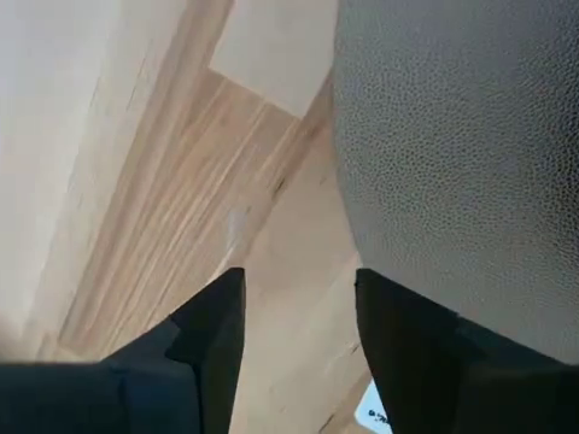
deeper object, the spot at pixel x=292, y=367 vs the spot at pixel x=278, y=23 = The spot at pixel x=292, y=367.
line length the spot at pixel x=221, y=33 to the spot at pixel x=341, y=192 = 3.0 inches.
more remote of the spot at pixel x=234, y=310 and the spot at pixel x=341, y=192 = The spot at pixel x=341, y=192.
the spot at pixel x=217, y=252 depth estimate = 6.8 inches.
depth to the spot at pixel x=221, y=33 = 5.8 inches.
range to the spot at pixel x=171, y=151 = 6.5 inches.
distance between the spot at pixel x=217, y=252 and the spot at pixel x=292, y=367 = 2.5 inches.
